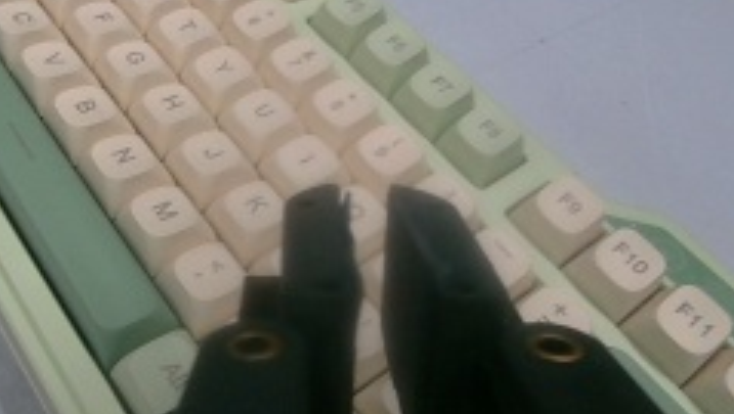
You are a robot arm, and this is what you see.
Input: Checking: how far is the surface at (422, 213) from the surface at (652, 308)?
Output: About 9.1 centimeters.
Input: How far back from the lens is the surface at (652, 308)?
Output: About 15.9 centimeters.
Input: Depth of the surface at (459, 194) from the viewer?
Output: About 16.7 centimeters.
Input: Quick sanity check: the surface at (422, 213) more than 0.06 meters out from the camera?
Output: Yes.
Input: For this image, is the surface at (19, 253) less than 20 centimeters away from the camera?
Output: Yes.
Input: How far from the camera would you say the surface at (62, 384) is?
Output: About 12.9 centimeters.
